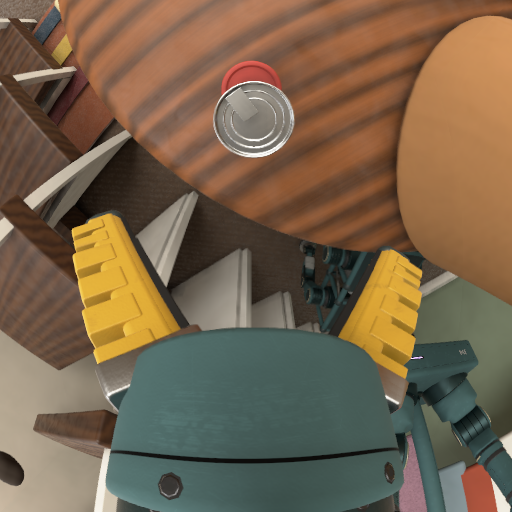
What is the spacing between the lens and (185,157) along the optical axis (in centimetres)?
36.6

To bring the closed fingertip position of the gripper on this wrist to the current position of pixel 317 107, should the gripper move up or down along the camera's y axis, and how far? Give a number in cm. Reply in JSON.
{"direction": "up", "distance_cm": 20.6}

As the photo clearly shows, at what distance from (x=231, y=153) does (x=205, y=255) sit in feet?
3.748

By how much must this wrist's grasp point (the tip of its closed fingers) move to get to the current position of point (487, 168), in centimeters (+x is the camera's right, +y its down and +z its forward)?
(27.2, -10.1, 9.4)

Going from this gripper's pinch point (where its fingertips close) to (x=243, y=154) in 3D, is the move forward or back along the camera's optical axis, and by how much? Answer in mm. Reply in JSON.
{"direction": "forward", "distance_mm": 79}

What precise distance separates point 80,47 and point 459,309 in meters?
2.118

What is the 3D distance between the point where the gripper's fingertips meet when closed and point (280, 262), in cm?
140.0

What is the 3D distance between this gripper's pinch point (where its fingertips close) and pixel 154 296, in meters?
0.057

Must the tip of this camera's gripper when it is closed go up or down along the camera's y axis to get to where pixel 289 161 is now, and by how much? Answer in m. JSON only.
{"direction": "up", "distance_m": 0.140}

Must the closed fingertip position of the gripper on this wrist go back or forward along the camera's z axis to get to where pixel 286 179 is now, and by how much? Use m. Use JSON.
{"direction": "forward", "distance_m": 0.275}

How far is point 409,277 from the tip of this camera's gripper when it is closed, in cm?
6.9

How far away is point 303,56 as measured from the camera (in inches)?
10.84

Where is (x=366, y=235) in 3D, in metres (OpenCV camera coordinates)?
(0.205, -0.038, 0.460)

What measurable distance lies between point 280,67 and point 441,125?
0.739ft

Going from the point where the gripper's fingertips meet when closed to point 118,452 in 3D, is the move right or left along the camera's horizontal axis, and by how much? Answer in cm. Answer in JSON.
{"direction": "left", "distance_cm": 2.3}

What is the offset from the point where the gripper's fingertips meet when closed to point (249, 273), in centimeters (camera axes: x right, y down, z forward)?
(-3.1, 8.7, 118.6)

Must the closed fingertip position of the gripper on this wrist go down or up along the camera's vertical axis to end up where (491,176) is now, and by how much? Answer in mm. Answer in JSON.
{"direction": "up", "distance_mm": 92}

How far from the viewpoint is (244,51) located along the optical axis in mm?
272

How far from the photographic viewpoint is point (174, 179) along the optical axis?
117.7 centimetres

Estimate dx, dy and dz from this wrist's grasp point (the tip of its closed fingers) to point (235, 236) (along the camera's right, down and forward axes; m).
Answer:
(-0.107, -0.103, 1.274)
